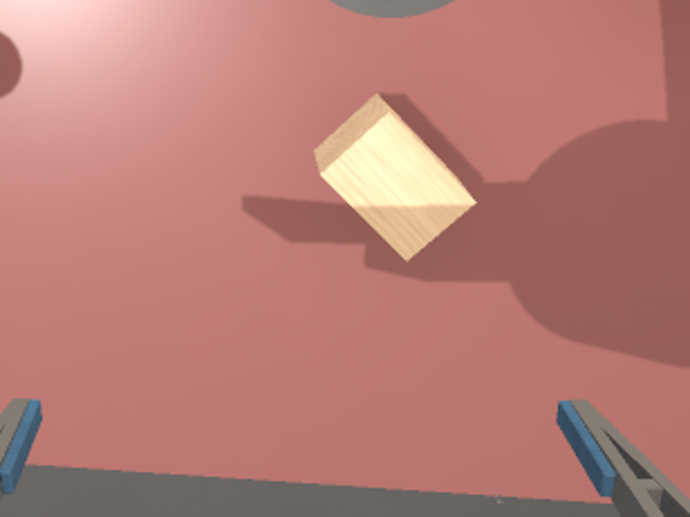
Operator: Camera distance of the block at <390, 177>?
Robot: Roughly 29.3 cm
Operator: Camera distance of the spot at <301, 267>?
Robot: Roughly 33.6 cm
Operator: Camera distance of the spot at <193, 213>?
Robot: Roughly 32.3 cm
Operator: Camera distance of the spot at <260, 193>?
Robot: Roughly 32.3 cm
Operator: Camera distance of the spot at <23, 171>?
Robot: Roughly 30.9 cm
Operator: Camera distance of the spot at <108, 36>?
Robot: Roughly 29.3 cm
